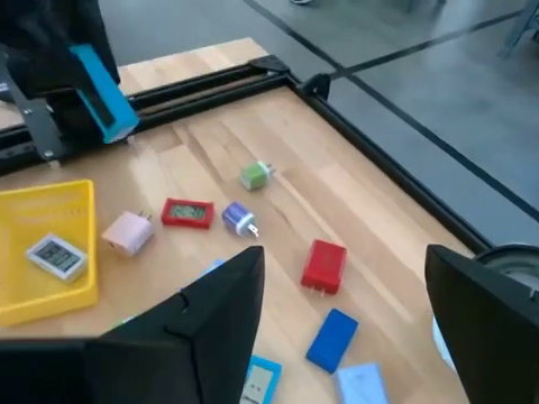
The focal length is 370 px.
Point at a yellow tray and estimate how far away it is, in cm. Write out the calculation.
Location: (25, 244)
Endpoints: (26, 187), (28, 321)
Span in pixels = √((28 - 26)² + (321 - 187)²) = 134 px
Actual span ≈ 15.2 cm
Depth = focal length × actual span / span in pixels = 370 × 15.2 / 134 = 42.0 cm
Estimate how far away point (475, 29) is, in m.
3.131
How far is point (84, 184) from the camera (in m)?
0.433
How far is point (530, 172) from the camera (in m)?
2.000
